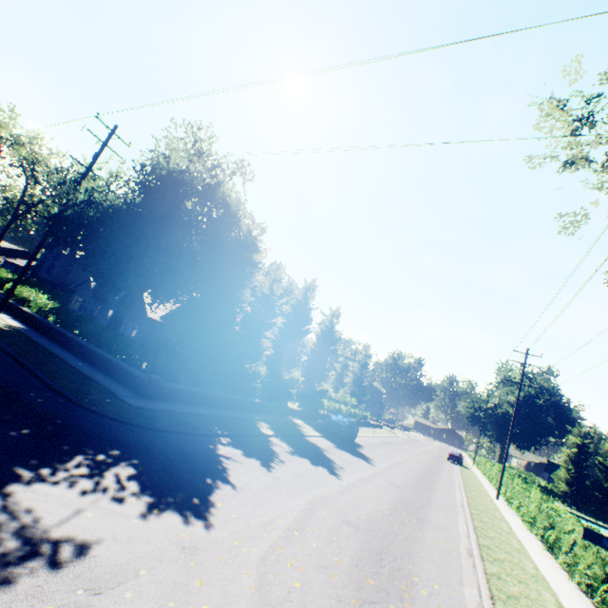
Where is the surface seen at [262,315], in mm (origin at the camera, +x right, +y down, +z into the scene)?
(-2619, 753, 19266)

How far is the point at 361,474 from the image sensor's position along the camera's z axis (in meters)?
14.3

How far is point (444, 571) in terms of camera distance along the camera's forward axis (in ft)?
25.0

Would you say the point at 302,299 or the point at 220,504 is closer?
the point at 220,504

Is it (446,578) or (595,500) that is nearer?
(446,578)

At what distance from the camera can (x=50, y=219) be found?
17.3 m

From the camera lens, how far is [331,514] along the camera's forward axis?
8.33m

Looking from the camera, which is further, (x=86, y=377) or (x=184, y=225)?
(x=184, y=225)

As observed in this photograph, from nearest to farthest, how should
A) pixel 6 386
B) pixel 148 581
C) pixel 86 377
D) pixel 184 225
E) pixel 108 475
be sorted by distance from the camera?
1. pixel 148 581
2. pixel 108 475
3. pixel 6 386
4. pixel 86 377
5. pixel 184 225

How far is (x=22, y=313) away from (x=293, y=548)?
22731mm

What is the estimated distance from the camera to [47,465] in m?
5.50

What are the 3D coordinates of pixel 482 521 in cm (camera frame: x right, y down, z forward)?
(821, 1000, 1401)

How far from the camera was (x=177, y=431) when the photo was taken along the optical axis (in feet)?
32.5

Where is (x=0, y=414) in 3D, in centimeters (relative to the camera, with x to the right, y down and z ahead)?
(-665, 242, 666)

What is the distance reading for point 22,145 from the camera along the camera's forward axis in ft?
109

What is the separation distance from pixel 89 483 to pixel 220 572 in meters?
2.88

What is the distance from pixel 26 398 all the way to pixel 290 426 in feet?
45.8

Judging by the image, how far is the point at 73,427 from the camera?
24.3 ft

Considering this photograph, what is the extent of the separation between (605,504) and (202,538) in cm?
6351

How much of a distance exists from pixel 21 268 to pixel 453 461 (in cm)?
6905

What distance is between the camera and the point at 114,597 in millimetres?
3535

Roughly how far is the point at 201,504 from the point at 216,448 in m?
3.92

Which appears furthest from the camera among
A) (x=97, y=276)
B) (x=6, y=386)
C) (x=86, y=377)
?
(x=97, y=276)
